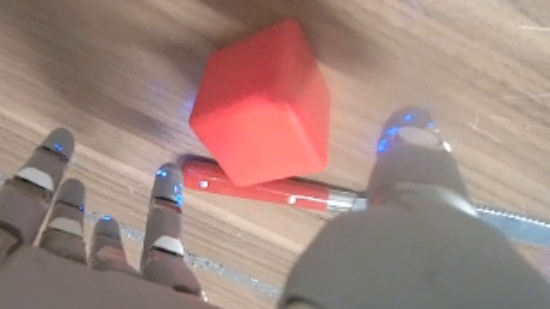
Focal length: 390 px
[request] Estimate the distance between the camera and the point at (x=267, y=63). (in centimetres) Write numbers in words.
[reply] Fourteen centimetres.
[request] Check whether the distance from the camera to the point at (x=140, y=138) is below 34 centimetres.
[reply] Yep.
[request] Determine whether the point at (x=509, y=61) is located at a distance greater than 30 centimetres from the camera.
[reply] Nope.
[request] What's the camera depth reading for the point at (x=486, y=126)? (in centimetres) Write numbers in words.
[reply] Nineteen centimetres.
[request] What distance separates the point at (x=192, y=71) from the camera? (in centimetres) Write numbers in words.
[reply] Eighteen centimetres.
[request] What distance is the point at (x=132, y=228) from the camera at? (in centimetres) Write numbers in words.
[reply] Thirty centimetres.
